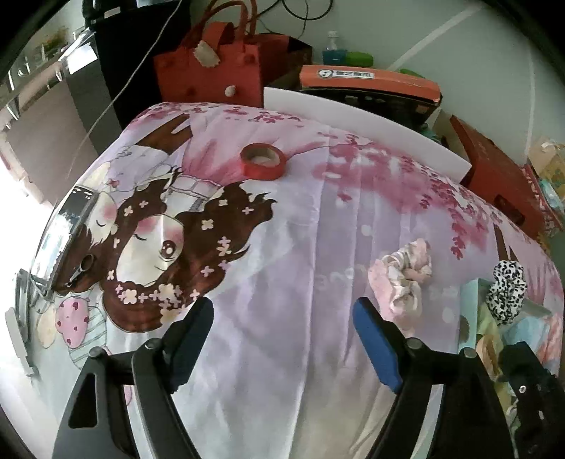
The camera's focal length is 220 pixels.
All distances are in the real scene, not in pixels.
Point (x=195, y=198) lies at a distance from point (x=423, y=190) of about 30 cm.
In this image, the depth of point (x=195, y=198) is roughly 22 cm.
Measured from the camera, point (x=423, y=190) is 25 cm away.
